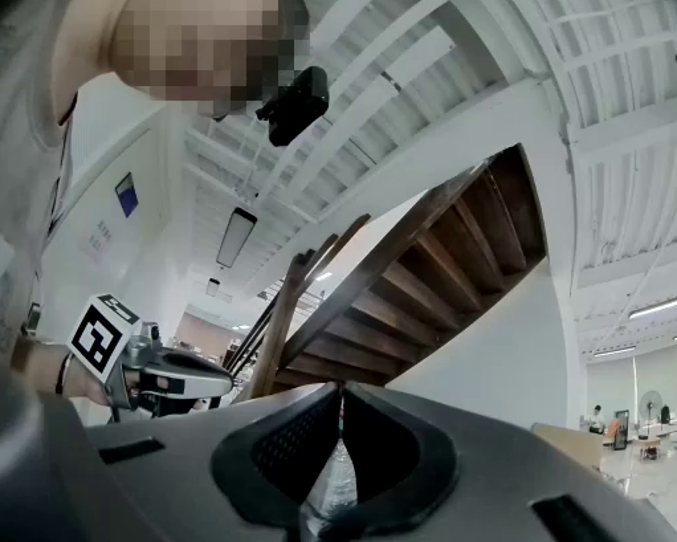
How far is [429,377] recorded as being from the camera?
1.712 meters

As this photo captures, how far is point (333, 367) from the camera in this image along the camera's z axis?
1.793 metres

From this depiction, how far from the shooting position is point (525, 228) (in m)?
1.207

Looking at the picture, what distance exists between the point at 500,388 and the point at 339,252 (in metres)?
1.757

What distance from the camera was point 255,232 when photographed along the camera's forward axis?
2236 mm

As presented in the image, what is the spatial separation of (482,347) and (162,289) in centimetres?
358.2

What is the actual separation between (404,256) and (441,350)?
3.928 feet

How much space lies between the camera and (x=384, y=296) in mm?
1365

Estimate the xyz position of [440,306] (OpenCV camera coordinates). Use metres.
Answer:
(0.819, 0.278, 1.478)

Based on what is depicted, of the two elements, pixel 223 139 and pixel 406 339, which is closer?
pixel 223 139

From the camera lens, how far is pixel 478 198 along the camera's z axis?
100.4 centimetres

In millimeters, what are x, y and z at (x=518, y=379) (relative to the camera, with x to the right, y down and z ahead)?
(1435, 835, 1115)

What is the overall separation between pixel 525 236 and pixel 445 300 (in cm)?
86.4

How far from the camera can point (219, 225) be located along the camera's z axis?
2188mm

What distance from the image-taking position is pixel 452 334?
67.18 inches

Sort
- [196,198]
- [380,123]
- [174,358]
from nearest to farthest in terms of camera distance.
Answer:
[174,358]
[380,123]
[196,198]

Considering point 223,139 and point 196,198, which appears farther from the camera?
point 196,198

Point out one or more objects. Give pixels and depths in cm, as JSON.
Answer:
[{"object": "wooden staircase", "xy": [423, 272], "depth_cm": 128.8}]
